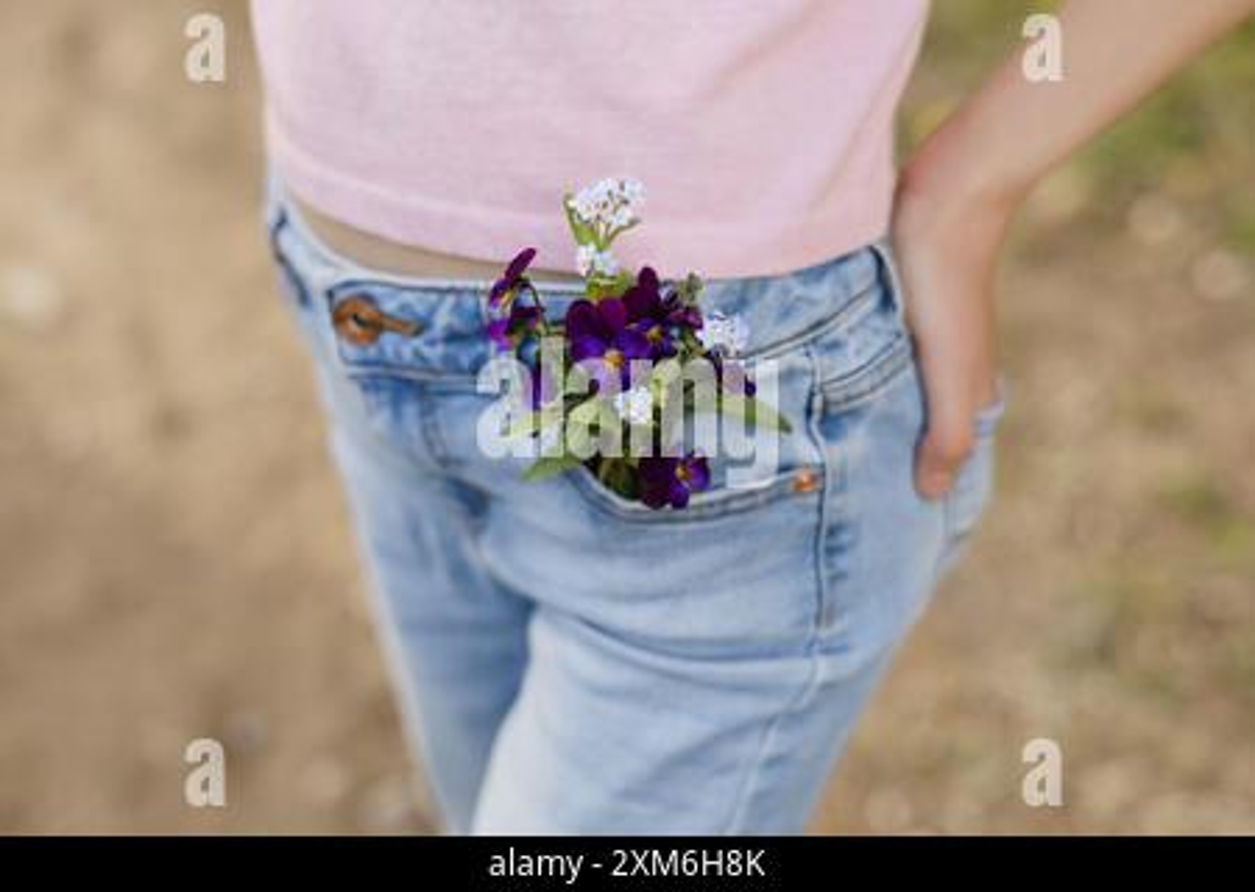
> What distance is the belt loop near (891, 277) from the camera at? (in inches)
The distance from the camera to the belt loop near (891, 277) is 50.3 in.
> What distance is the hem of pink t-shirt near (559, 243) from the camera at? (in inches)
The distance from the camera to the hem of pink t-shirt near (559, 243) is 48.3 in.
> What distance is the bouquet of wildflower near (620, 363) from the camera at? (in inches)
The distance from the camera to the bouquet of wildflower near (620, 363) is 45.8 in.
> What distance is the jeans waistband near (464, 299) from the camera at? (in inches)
The distance from the camera to the jeans waistband near (464, 299) is 48.9 in.
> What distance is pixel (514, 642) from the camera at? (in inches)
The distance from the camera to pixel (514, 642) is 57.5 in.
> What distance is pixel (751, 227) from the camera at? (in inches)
The distance from the camera to pixel (751, 227) is 48.3 in.
